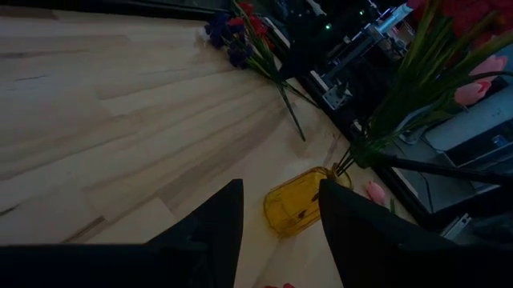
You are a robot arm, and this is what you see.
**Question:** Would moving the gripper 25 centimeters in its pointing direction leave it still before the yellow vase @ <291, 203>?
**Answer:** No

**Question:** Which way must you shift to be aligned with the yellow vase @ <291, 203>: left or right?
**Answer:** Right

